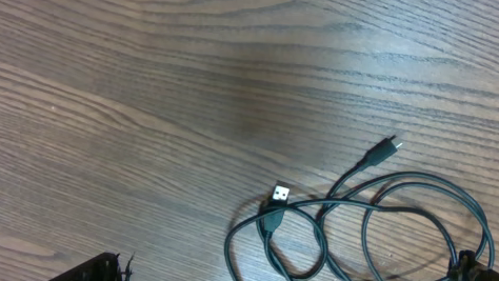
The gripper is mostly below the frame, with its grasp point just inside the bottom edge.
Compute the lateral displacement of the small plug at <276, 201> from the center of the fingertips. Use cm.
Should be 1.2 centimetres left.
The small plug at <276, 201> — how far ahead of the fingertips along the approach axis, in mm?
177 millimetres forward.
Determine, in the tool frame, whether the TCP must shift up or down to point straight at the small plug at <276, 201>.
Go down.
